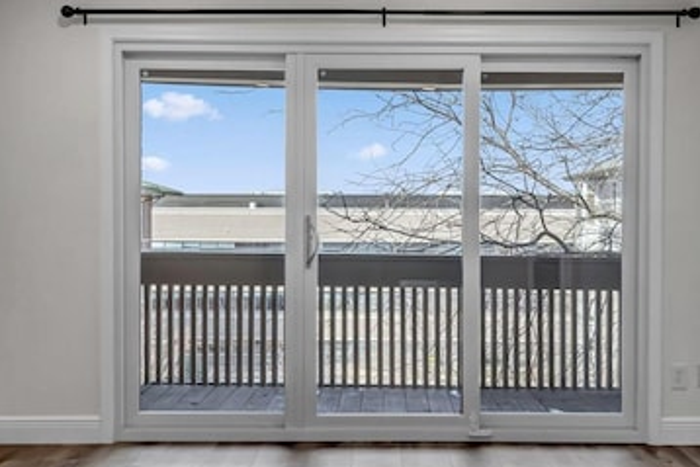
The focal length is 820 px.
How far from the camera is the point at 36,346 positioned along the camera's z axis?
4.30 m

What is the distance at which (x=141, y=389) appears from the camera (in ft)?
14.4

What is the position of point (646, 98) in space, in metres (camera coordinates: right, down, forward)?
(1.54, -0.70, 4.21)

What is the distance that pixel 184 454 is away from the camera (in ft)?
13.3

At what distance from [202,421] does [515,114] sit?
2.32 m

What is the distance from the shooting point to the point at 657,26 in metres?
4.16

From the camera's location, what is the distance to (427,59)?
428cm

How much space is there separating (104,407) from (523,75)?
279 centimetres

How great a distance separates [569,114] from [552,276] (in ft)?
2.83

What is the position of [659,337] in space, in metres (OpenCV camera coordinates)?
(1.61, 0.54, 4.14)

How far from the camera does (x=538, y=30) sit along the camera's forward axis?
4.21 m

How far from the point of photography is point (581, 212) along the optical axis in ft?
14.1

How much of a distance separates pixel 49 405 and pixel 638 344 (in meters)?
3.10

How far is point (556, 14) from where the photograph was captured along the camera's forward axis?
4192 millimetres

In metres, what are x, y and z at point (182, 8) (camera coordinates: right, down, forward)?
(-0.85, -1.14, 4.29)

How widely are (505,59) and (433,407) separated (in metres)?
1.87

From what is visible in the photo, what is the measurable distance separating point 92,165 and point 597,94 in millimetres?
2657

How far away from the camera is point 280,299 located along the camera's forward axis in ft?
14.3
